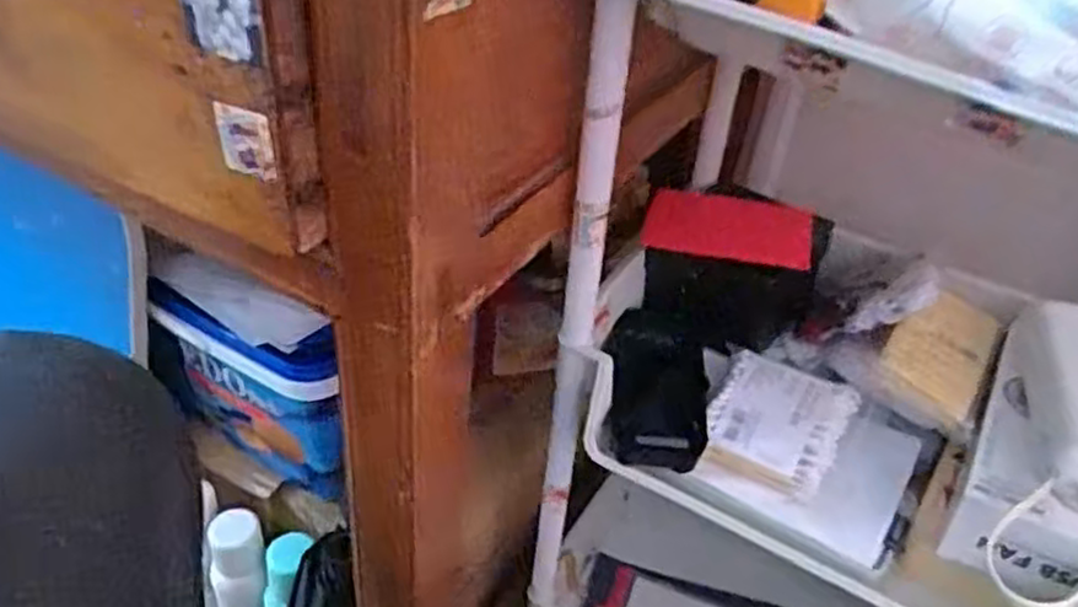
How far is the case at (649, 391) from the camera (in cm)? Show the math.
Endpoints: (655, 311), (659, 467)
Real span ~ 9.0 cm
Apparent span = sqrt((659 - 655)**2 + (467 - 311)**2) = 156 px
Focal length ~ 870 px
Depth = focal length * real span / apparent span = 870 * 9.0 / 156 = 50.2 cm
